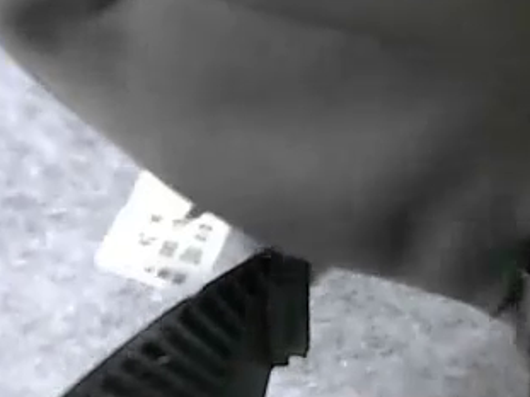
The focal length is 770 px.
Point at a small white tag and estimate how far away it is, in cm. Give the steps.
Location: (162, 234)
Opposite edges: (117, 216), (212, 267)
Apparent size = √((212 - 117)² + (267 - 216)²) = 108 px
Real size ≈ 1.7 cm
Depth = focal length × real size / apparent size = 770 × 1.7 / 108 = 12.1 cm
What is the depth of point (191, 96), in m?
0.10
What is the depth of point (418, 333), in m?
0.13
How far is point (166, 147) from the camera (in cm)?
10.9
